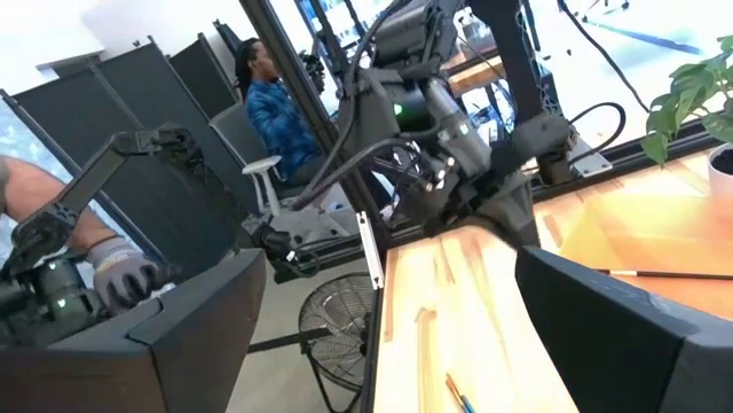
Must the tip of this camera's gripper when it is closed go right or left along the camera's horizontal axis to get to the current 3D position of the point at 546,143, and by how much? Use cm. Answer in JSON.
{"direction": "right", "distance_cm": 13.0}

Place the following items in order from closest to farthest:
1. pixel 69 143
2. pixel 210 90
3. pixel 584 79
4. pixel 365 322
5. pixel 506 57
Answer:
1. pixel 506 57
2. pixel 365 322
3. pixel 69 143
4. pixel 584 79
5. pixel 210 90

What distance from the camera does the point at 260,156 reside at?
245.8 centimetres

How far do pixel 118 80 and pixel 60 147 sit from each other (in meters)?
0.734

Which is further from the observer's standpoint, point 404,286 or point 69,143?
point 69,143

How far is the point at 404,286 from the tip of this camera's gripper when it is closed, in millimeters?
585

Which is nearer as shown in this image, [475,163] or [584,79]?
[475,163]

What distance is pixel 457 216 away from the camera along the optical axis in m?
0.364

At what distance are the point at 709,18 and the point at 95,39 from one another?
5.050 meters

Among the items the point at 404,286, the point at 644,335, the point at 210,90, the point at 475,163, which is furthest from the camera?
the point at 210,90

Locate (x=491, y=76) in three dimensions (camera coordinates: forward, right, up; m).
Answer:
(1.571, 0.538, 0.539)

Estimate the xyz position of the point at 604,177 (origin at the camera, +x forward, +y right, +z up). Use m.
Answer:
(0.661, 0.427, 0.048)

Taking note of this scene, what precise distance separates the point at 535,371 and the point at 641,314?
44.8cm

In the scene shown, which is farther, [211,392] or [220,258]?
[220,258]

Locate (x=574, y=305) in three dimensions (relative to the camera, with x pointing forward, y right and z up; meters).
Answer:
(0.083, 0.047, -0.023)

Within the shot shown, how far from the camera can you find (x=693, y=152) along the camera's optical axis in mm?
619

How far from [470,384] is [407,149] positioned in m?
0.322

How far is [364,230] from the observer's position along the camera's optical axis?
74.1 centimetres

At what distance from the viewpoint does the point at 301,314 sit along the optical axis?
1.356 meters

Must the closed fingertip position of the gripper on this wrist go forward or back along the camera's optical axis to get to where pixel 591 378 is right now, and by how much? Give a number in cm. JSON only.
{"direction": "back", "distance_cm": 3.0}

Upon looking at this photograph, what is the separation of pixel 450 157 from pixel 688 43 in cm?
351.5

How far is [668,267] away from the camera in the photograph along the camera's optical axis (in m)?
0.476

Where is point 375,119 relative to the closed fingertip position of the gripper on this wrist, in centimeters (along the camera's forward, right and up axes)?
(21.1, -0.1, 9.1)

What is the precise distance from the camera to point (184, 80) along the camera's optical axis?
3413 millimetres

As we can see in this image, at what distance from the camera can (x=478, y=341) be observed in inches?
20.33

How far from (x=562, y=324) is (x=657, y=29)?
425.1cm

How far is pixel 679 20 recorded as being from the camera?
3135 millimetres
